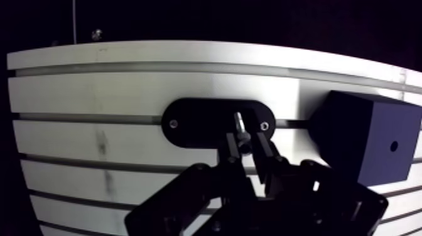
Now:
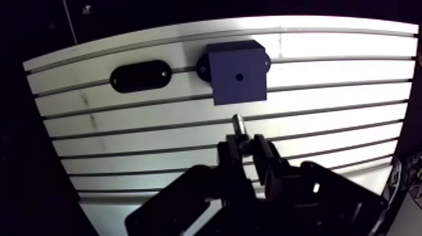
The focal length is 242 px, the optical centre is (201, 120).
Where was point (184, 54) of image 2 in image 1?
[298, 100]
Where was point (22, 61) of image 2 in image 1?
[8, 53]
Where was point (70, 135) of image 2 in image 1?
[62, 195]
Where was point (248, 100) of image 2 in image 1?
[390, 180]
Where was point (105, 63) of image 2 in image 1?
[157, 87]
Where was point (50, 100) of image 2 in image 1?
[40, 130]
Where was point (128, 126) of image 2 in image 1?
hidden
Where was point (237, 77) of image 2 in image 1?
[392, 146]
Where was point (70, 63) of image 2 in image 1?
[89, 72]
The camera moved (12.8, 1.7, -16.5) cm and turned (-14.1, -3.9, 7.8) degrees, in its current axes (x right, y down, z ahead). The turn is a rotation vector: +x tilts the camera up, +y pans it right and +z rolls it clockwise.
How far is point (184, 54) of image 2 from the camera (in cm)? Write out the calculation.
Match in image 1: (298, 100)
Lens distortion: too large to triangulate
Depth ~ 36.9 cm
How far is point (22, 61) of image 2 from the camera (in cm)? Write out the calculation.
Match in image 1: (8, 53)
Lens distortion: too large to triangulate
Depth ~ 36.5 cm
